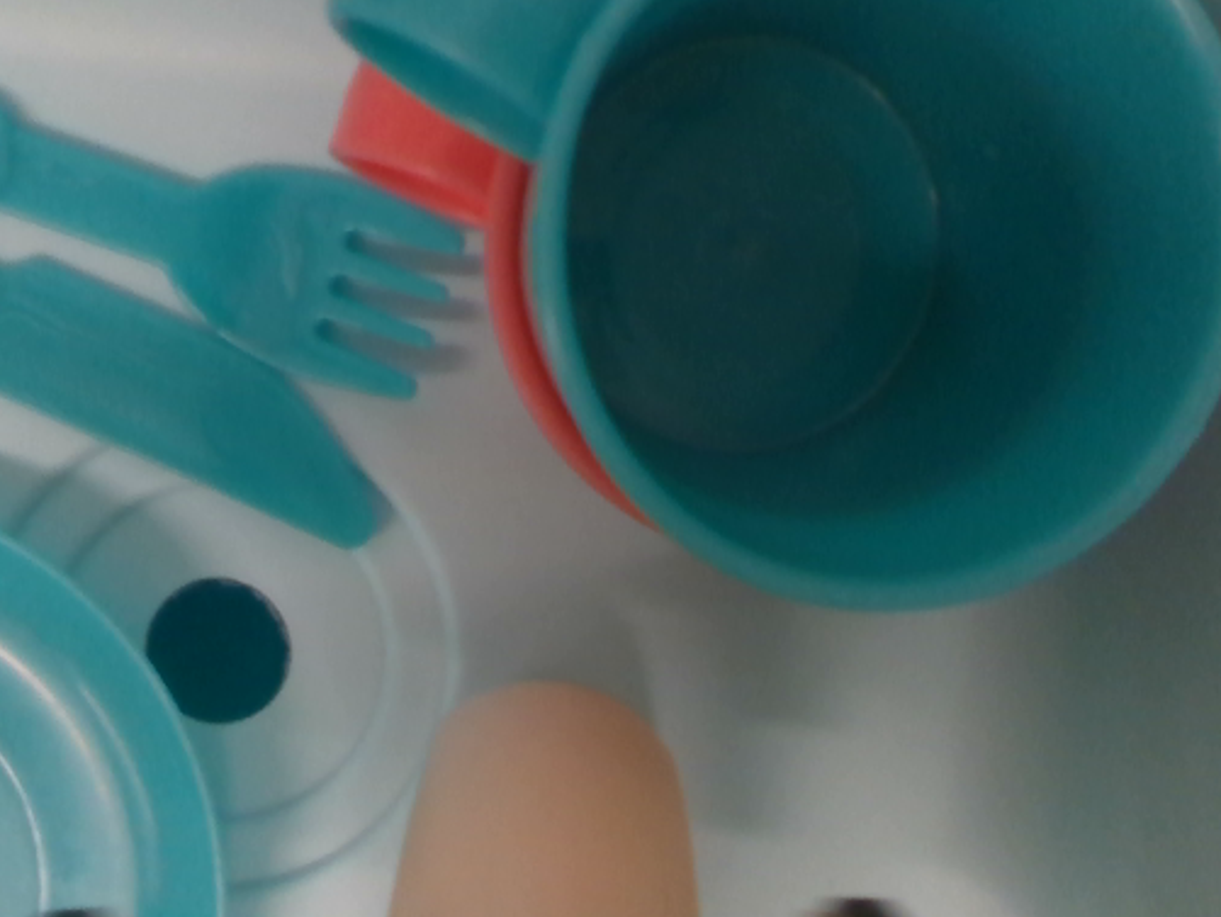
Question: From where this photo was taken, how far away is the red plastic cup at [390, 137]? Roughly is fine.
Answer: Approx. 14 centimetres.

